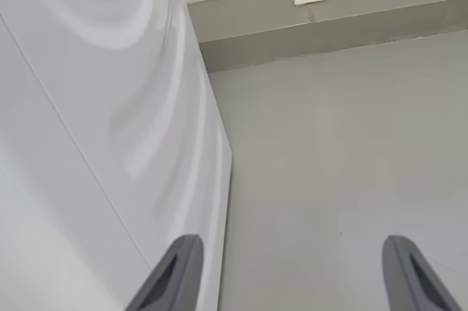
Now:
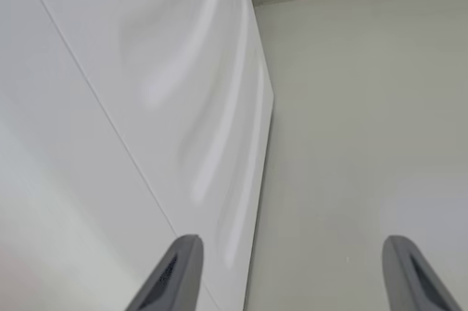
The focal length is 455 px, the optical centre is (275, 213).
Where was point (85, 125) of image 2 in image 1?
[85, 196]
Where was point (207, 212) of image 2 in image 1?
hidden
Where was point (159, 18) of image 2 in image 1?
[134, 107]
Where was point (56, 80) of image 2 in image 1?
[65, 167]
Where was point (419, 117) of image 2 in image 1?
[359, 165]
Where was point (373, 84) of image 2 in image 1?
[319, 138]
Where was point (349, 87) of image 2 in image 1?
[299, 142]
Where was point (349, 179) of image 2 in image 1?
[302, 222]
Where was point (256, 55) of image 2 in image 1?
[214, 121]
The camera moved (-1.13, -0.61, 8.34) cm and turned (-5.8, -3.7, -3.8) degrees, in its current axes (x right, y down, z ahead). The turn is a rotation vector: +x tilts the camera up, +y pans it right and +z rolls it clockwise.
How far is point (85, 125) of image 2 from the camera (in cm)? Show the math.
Same point in image 1: (85, 196)
Lens distortion: small
Corrected for the turn = (85, 196) rotated by (5.8, 3.7, 3.8) degrees = (120, 139)
Disparity in x = 120 - 85 = 35 px
Pixels from centre = 120 - 275 = -155 px
Depth = (focal length * move right - pixels from centre * move ahead) / disparity = (455 * (-1.13) - (-155) * 8.34) / 35 = (-514.15 - (-1292.7)) / 35 = 778.55 / 35 = 22.2 cm
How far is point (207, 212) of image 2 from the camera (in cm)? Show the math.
Same point in image 1: hidden, so can't triangulate
Estimated depth: about 38.5 cm
